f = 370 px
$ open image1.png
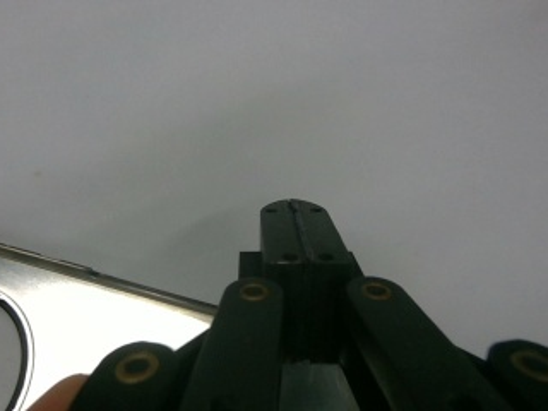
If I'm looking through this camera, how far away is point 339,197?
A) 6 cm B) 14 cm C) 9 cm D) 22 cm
B)
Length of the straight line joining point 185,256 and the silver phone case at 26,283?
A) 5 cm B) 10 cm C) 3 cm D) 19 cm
A)
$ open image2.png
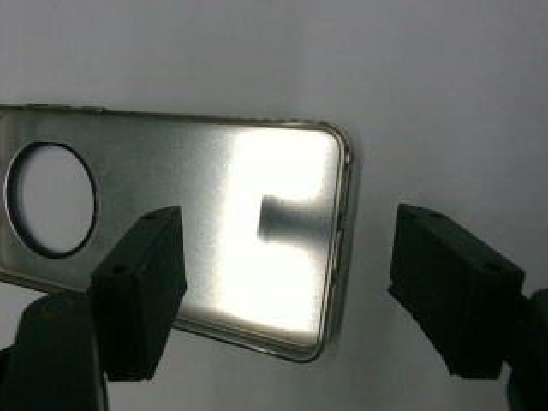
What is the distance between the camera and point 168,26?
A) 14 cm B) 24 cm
A)
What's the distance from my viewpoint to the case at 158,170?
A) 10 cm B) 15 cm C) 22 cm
B)
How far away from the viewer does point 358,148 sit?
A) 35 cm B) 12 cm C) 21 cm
B)
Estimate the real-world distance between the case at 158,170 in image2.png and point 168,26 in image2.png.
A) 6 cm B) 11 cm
A)
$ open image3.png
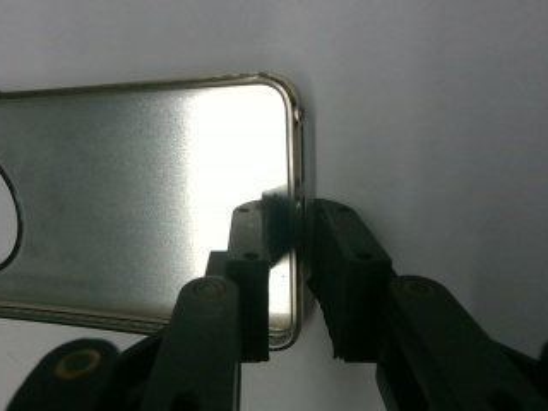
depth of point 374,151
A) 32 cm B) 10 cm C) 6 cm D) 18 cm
B)
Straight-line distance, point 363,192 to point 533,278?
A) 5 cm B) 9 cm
A)
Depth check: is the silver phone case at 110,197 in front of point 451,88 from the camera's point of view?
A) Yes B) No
B)
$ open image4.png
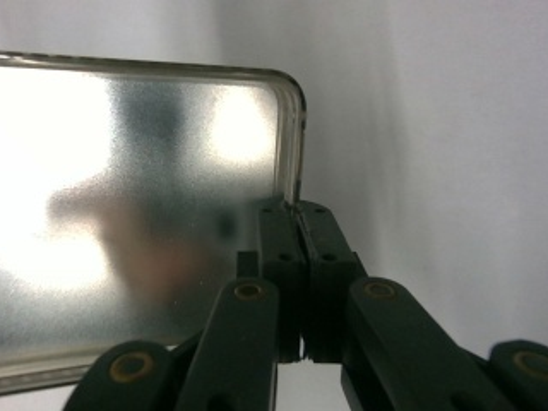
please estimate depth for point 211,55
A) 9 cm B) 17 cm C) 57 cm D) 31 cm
B)
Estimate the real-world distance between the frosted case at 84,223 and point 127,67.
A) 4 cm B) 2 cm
A)
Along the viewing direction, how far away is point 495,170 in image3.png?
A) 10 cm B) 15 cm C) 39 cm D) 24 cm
A)
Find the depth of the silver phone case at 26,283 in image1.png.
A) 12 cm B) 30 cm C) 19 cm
A)
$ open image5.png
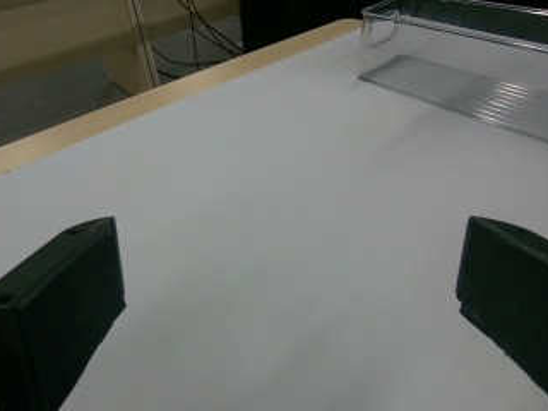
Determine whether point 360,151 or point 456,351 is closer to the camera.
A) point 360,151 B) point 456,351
B)
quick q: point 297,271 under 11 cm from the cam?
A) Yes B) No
B)
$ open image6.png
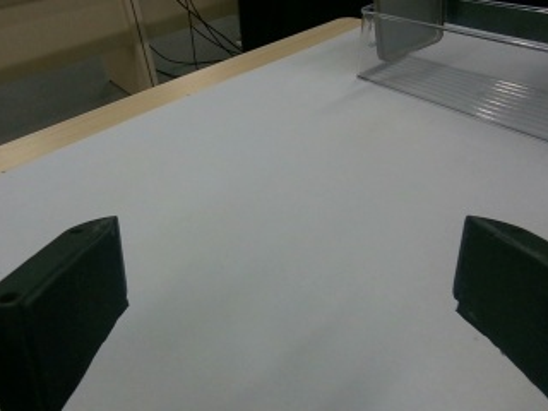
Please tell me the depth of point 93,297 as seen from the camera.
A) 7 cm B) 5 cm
A)
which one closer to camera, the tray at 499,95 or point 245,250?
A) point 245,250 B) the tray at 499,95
A)
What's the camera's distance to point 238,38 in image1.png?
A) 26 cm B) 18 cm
B)
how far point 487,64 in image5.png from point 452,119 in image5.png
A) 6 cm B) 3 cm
A)
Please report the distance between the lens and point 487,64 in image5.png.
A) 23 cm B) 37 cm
B)
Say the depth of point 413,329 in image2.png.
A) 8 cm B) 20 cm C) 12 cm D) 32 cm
C)
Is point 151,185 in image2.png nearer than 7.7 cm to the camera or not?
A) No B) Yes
A)
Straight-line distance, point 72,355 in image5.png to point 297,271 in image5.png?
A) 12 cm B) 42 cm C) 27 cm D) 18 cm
D)
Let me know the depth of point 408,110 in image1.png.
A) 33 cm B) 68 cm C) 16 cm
C)
